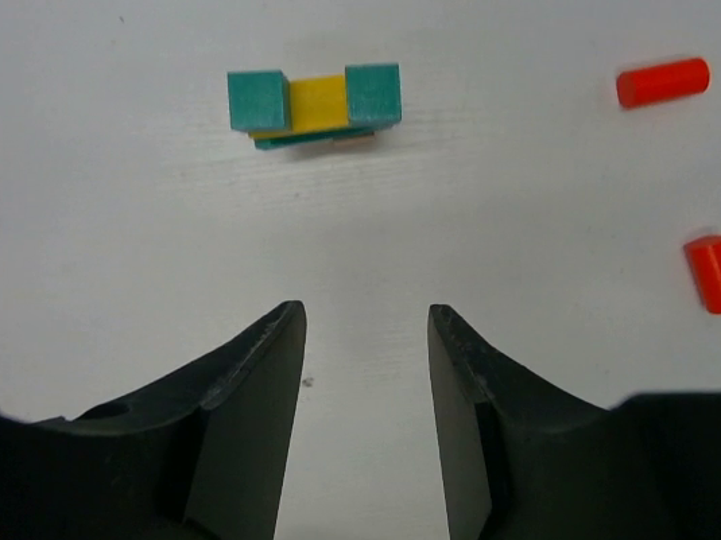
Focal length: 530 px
In the photo, the teal cube at (258, 93) appears, relative to the red cylinder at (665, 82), more to the left.
To reach the red cylinder, the yellow block at (317, 100) would have to move horizontally in the image, toward the right.
